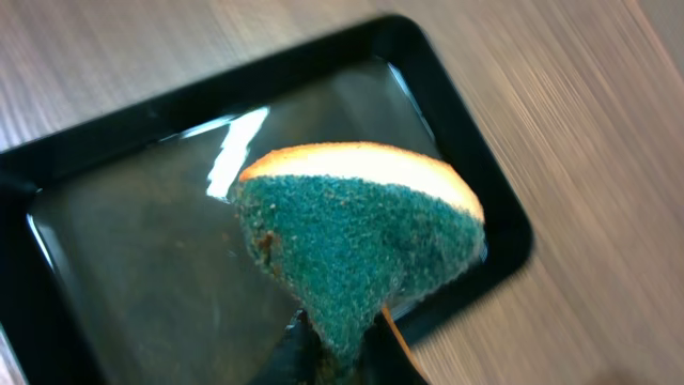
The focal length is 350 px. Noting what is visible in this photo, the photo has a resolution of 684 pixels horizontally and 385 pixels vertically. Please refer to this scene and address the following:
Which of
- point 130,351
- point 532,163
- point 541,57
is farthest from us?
point 541,57

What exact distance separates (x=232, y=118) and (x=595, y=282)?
1.025 feet

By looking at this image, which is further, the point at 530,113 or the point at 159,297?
the point at 530,113

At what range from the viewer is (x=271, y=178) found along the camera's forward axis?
7.9 cm

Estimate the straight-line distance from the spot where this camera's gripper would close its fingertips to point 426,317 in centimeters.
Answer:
14.9

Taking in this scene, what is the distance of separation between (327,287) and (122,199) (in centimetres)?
19.0

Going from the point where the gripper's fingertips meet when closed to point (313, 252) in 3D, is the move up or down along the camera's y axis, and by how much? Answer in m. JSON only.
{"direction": "up", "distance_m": 0.021}

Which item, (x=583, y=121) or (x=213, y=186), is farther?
(x=583, y=121)

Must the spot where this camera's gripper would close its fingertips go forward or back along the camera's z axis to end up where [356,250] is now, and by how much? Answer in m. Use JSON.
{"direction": "back", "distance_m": 0.022}

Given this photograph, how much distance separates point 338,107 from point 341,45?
1.65 inches

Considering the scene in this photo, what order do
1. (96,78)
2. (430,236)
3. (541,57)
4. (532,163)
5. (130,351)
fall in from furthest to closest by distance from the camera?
(541,57), (532,163), (96,78), (130,351), (430,236)

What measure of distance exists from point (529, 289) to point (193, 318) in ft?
0.794

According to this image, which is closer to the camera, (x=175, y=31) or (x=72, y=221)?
(x=72, y=221)

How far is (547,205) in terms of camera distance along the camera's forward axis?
285 millimetres

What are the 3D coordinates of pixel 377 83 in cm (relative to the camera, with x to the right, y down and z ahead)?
(2.7, -8.3, 26.2)

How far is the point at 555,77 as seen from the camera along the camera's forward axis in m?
0.314

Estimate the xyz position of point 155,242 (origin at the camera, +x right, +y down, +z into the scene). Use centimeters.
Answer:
(-11.4, 2.9, 21.0)

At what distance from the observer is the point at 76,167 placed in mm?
201

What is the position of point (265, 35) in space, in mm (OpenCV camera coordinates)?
(-56, -115, 252)

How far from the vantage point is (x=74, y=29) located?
222 millimetres

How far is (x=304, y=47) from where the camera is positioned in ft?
0.723

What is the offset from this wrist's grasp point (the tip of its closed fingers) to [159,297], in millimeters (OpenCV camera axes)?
(-108, 28, 110)

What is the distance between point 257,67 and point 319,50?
0.045 meters

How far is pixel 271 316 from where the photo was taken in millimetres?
217

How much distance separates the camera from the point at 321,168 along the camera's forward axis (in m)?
0.079

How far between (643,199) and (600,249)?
7.3 cm

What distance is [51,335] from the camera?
0.573 ft
